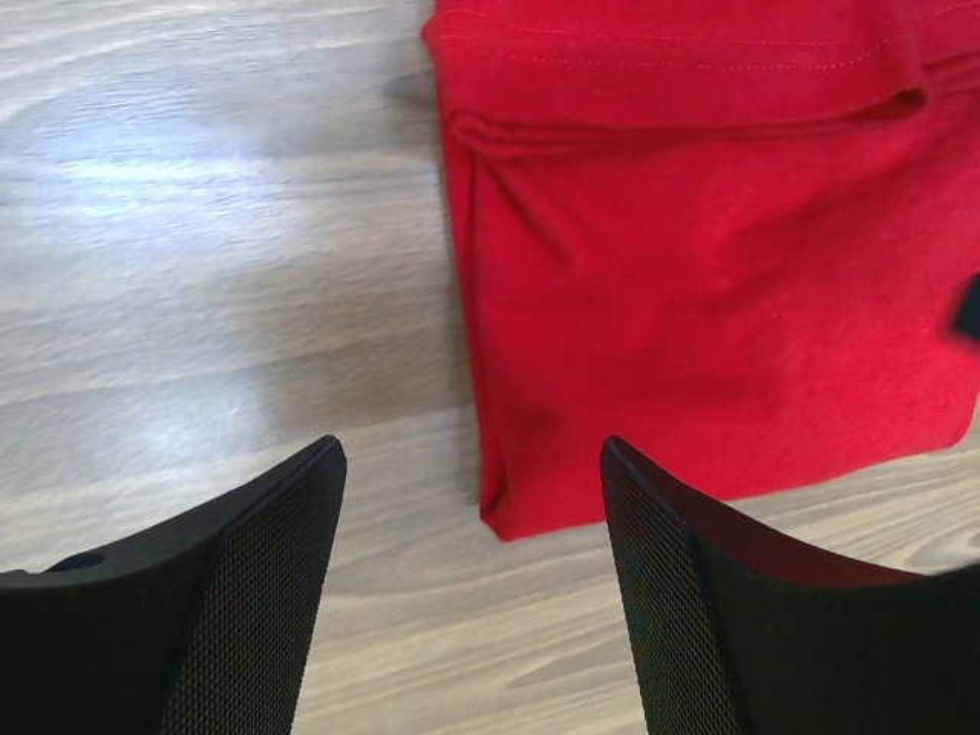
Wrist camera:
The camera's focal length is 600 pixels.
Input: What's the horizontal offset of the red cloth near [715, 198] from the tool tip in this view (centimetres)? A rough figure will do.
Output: Right: 7 centimetres
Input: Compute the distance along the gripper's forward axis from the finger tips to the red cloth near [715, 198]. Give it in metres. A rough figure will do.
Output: 0.07 metres
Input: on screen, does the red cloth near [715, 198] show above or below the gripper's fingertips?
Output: Above
